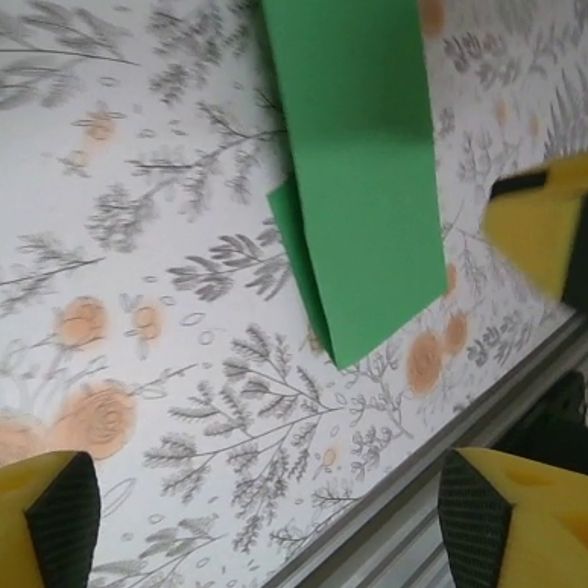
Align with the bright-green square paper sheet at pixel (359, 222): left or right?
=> right
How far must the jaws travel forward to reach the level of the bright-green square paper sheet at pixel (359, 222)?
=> about 201 mm
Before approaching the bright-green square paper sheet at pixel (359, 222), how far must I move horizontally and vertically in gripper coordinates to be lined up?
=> right by 47 mm, down by 39 mm
